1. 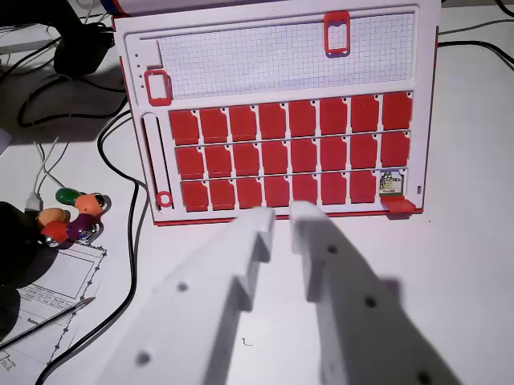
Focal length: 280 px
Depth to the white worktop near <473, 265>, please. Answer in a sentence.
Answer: Its depth is about 0.283 m.
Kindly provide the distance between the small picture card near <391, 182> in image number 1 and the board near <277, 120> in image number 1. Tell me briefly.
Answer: Close to 0.141 m.
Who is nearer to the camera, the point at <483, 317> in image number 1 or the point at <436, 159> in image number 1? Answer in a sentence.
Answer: The point at <483, 317> in image number 1 is nearer.
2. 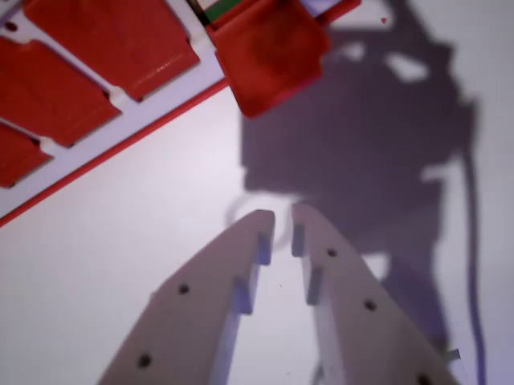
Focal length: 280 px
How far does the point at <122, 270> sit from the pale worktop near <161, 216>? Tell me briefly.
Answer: Best guess: 0.036 m.
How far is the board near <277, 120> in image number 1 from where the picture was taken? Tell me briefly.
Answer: Close to 0.291 m.
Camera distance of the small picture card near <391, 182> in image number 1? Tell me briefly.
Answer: Maybe 0.303 m.
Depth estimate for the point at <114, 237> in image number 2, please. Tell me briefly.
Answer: 0.127 m, roughly.
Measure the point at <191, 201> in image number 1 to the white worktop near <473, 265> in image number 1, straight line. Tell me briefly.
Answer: Just about 0.305 m.
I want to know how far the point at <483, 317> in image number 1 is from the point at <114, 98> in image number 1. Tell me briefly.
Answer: 0.557 m
